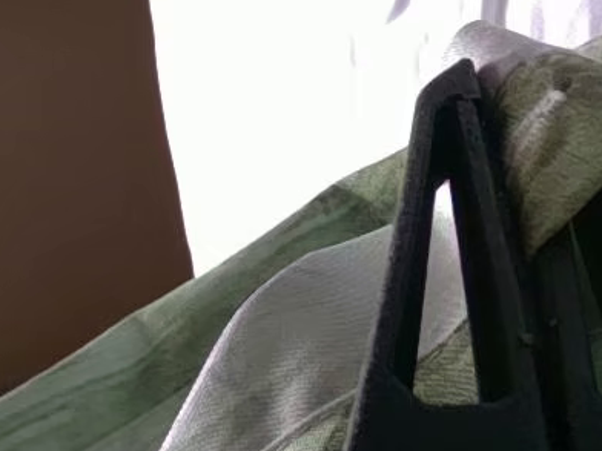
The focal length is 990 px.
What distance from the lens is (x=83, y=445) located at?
0.700 feet

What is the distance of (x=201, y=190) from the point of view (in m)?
0.717

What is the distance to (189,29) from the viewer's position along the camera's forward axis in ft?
2.238

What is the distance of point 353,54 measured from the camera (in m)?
0.505

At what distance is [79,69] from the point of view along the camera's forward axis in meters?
1.423

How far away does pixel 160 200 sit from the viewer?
151.3 cm

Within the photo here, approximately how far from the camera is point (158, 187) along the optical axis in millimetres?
1507

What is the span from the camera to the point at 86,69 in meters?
1.426

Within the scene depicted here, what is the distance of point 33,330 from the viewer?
1452mm
